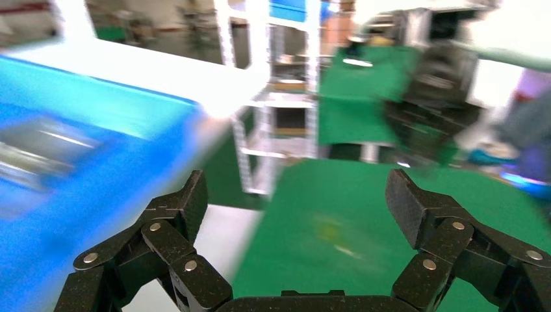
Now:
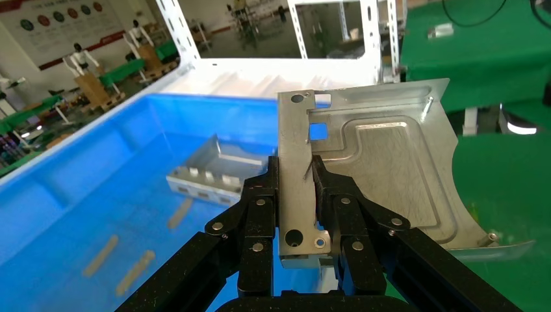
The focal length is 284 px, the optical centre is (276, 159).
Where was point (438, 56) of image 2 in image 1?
[350, 91]
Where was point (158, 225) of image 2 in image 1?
out of view
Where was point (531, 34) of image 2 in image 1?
hidden
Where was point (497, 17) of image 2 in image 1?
[402, 69]
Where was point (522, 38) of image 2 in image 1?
hidden
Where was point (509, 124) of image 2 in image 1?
[401, 161]
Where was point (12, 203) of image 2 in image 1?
out of view
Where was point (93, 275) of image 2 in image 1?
out of view
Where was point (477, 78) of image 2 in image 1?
[379, 116]
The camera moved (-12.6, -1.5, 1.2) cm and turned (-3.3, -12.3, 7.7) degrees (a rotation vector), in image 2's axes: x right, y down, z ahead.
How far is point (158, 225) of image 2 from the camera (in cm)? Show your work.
Same point in image 1: out of view, so can't triangulate
Depth by eye ≈ 31.8 cm
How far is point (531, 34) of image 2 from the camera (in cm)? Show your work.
Same point in image 1: hidden, so can't triangulate
Depth by eye ≈ 114.0 cm
